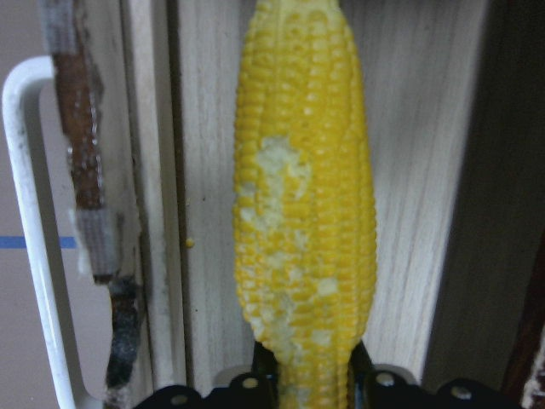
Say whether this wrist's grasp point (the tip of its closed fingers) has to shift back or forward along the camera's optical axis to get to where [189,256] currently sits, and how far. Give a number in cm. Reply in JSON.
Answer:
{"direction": "forward", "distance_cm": 3.3}

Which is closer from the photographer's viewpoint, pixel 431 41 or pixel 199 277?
pixel 431 41

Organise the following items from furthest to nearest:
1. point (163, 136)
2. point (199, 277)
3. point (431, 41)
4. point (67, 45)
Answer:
1. point (199, 277)
2. point (431, 41)
3. point (163, 136)
4. point (67, 45)

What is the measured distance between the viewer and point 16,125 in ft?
0.445

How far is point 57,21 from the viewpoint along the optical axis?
9.3 centimetres

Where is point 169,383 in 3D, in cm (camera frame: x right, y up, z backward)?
(-4.5, -7.7, -17.1)

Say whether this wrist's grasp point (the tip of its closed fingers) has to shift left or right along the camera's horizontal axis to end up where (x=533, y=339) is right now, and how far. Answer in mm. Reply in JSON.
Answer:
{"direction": "right", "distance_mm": 72}

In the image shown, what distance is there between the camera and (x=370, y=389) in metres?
0.113

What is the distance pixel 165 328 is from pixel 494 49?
0.189 m

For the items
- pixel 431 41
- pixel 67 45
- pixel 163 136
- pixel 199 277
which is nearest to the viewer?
pixel 67 45

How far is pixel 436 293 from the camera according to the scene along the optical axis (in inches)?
8.64

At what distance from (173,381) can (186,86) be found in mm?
127

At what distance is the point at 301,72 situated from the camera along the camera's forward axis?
11.1cm

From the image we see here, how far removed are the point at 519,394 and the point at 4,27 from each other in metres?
0.323

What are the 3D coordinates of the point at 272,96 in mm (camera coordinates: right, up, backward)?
(-1, 31, -112)

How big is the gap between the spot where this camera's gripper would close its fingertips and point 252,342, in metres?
0.061

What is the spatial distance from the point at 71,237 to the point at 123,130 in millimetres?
217

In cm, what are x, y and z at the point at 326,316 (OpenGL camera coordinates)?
(1.6, -3.5, -12.5)

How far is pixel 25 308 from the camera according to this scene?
31.5 centimetres

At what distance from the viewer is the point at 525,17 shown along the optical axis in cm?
17.4

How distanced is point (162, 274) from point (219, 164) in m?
0.056

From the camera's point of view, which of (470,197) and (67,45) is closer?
(67,45)

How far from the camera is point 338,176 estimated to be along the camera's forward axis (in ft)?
0.382

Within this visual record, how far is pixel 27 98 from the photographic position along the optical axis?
13.6 centimetres

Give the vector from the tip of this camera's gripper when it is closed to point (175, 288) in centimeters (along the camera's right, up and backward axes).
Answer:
(-5.6, 2.1, -1.5)

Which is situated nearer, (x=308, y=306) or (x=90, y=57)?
(x=90, y=57)

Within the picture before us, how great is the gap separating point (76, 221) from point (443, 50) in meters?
0.163
